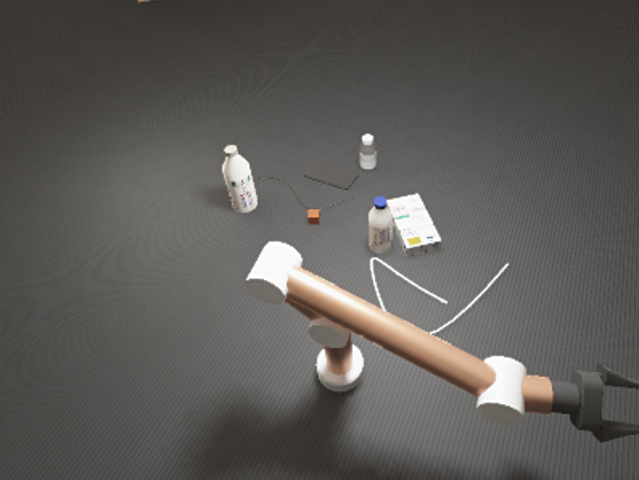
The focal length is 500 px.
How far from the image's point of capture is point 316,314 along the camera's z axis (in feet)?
2.85

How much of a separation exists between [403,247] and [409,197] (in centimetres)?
15.0

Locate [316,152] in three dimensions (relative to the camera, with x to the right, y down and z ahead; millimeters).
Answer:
(-9, -266, 1511)

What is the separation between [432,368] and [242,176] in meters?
0.70

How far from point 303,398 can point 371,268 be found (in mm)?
338

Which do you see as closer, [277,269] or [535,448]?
[277,269]

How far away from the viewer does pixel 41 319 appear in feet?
3.96

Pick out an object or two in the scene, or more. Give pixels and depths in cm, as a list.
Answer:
- box [414,226]: 123.5 cm
- bottle [239,181]: 128.5 cm

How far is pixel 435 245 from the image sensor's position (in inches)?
47.62

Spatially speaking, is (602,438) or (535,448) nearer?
(602,438)

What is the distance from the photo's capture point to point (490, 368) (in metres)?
0.80

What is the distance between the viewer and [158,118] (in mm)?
1695

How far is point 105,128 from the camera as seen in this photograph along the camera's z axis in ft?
5.52

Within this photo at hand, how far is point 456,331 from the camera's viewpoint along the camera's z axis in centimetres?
108.2

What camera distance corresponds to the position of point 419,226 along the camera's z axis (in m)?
1.23

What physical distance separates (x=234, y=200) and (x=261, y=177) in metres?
0.14

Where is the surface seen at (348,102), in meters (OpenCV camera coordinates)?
(0.098, -0.467, 1.671)
